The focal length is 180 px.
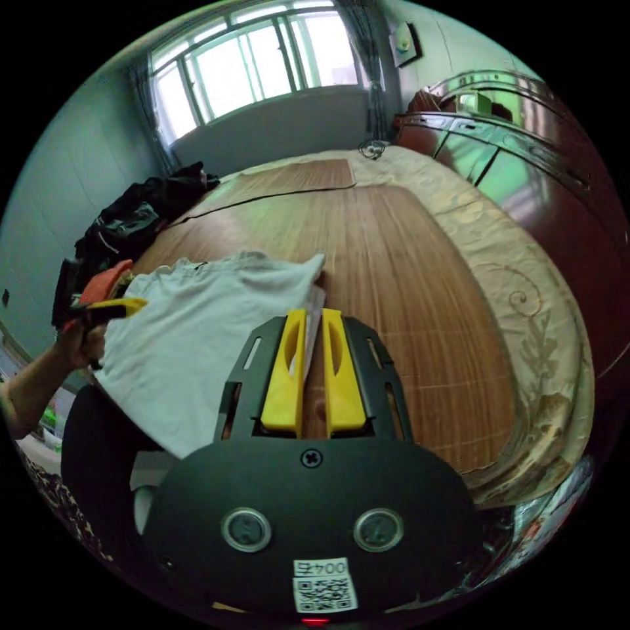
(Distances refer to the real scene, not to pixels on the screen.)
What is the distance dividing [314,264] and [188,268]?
0.333m

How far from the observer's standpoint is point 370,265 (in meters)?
0.298

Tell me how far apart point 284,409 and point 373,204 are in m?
0.541

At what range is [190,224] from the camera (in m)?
0.604

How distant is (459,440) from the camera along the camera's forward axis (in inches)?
5.19

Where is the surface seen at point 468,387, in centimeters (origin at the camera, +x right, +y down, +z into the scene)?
(17.6, 7.9, 16.0)

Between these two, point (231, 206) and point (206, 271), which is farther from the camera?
point (231, 206)

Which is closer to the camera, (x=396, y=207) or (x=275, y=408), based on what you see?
(x=275, y=408)

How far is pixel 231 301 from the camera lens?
28.9cm

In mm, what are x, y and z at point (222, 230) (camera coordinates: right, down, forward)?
(-296, -276, 485)

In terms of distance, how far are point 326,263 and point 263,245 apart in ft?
0.561

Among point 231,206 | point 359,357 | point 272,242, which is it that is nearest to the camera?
point 359,357

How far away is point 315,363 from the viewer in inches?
8.60

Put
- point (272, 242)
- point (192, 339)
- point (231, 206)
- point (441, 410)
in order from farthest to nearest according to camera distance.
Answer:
1. point (231, 206)
2. point (272, 242)
3. point (192, 339)
4. point (441, 410)

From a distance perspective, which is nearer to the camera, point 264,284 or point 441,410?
point 441,410

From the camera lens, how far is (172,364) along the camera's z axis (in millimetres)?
234

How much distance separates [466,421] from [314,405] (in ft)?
0.576

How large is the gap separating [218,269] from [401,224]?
1.375ft

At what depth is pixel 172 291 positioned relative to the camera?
33.9 centimetres

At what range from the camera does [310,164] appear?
83.3 centimetres

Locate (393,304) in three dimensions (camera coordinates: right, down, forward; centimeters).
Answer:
(10.8, -2.2, 24.6)

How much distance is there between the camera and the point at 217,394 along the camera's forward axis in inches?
7.83

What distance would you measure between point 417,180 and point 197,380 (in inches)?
32.06
